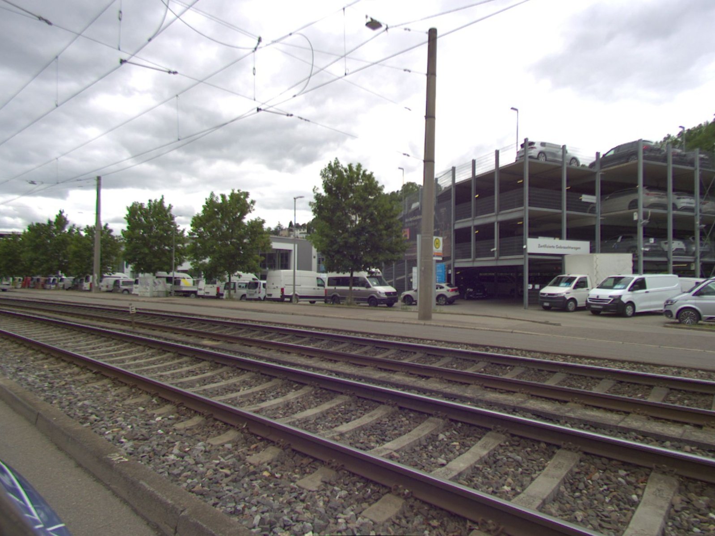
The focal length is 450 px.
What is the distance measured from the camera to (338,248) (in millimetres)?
23531

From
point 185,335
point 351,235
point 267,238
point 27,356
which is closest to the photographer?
point 27,356

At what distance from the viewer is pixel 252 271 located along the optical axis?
31857mm

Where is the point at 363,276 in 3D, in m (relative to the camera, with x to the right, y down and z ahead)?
(0.41, 0.59, 30.83)

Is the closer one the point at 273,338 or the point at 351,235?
the point at 273,338

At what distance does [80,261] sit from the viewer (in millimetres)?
46895

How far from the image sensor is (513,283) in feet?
125

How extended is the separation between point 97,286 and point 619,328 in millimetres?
44372

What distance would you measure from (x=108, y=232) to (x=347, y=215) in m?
35.7

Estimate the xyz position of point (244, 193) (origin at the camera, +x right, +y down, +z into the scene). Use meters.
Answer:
(-8.12, -5.23, 32.44)

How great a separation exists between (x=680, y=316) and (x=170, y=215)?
39.1 meters

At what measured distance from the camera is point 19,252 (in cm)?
6063

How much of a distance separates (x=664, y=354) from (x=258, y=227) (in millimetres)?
27834

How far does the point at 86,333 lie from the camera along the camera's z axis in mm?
11380

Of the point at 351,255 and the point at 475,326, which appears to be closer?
the point at 475,326

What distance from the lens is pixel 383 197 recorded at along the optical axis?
75.6ft

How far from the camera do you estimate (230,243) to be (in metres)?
33.1

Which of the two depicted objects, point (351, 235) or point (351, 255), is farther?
point (351, 255)

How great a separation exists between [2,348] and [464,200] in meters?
31.7

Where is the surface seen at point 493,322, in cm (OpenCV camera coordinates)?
(496, 194, 1609)

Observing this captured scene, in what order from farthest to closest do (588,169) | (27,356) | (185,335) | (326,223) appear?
(588,169) → (326,223) → (185,335) → (27,356)

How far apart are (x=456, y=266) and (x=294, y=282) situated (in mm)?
11874

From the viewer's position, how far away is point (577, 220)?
94.7 ft
